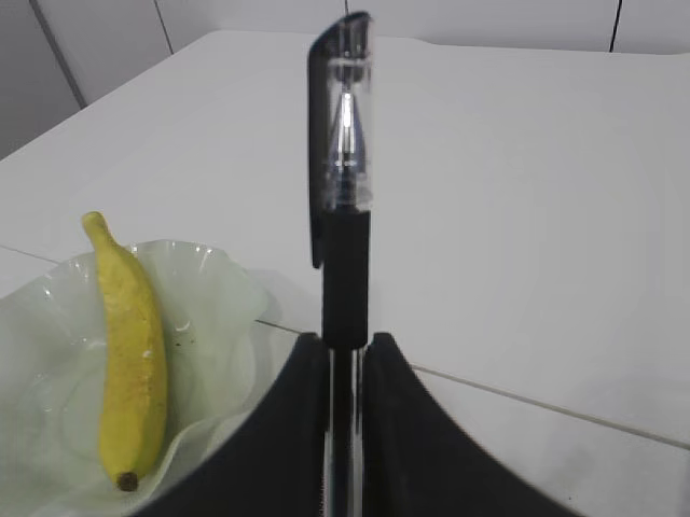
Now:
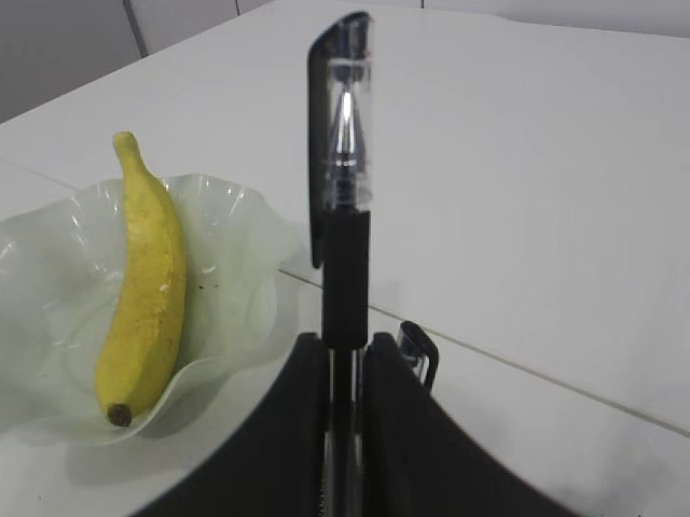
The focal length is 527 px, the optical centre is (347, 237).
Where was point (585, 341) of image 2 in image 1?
[523, 353]
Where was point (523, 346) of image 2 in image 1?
[472, 364]
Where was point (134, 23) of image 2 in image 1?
[65, 66]
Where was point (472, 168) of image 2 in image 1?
[413, 199]
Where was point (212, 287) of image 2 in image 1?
[189, 342]
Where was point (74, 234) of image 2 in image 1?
[52, 310]
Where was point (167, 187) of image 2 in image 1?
[136, 256]
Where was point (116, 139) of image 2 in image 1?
[86, 220]
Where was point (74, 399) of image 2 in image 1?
[77, 469]
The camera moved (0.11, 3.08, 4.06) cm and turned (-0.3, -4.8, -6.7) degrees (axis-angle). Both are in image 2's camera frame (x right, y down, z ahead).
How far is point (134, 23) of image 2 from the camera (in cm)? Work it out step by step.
In image 1: (65, 66)
Lens distortion: small
With the camera's turn undone = (65, 66) rotated by (0.3, 4.8, 6.7) degrees = (140, 41)
Parallax in y = 41 - 23 = 18 px
Pixels from centre = 41 - 237 = -196 px
Depth = (focal length * move down - pixels from centre * move ahead) / parallax = (527 * 3.08 - (-196) * 4.06) / 18 = (1623.16 - (-795.76)) / 18 = 2418.92 / 18 = 134.4 cm
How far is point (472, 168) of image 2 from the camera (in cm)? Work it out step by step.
In image 1: (413, 199)
Lens distortion: small
With the camera's turn undone = (413, 199) rotated by (0.3, 4.8, 6.7) degrees = (463, 206)
Parallax in y = 206 - 168 = 38 px
Pixels from centre = 206 - 237 = -31 px
Depth = (focal length * move down - pixels from centre * move ahead) / parallax = (527 * 3.08 - (-31) * 4.06) / 38 = (1623.16 - (-125.86)) / 38 = 1749.02 / 38 = 46.0 cm
